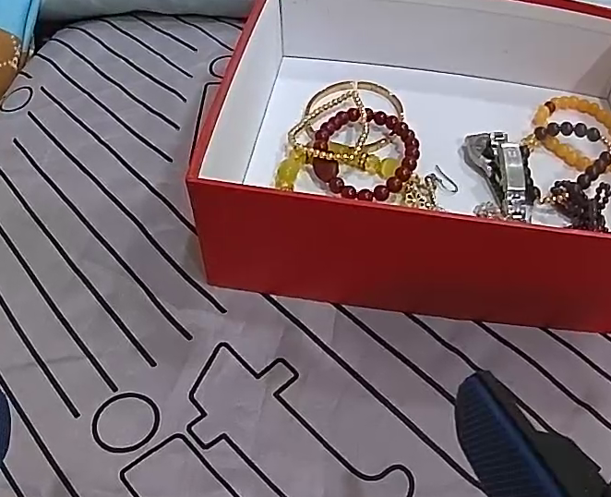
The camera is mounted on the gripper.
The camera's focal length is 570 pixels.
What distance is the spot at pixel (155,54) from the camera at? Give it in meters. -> 0.352 meters
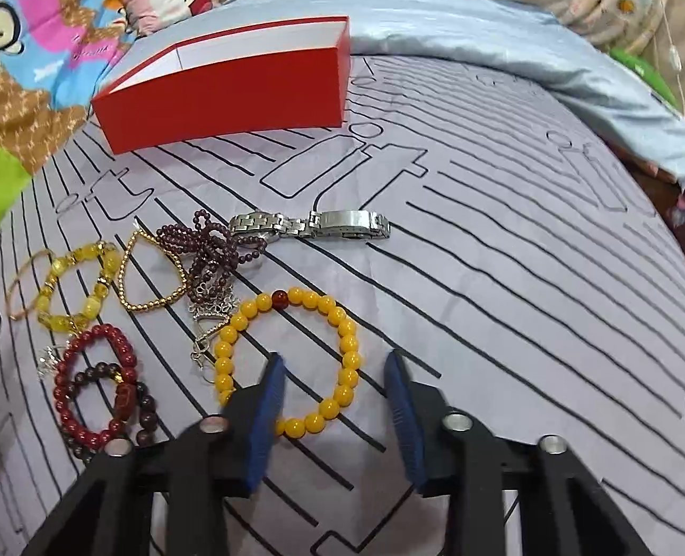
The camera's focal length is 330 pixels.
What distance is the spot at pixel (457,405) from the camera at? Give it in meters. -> 0.114 meters
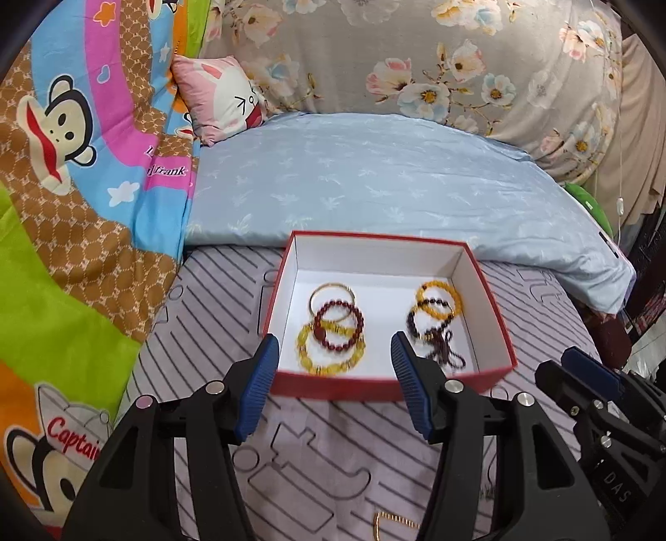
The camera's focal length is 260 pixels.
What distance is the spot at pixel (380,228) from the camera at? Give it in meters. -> 0.370 meters
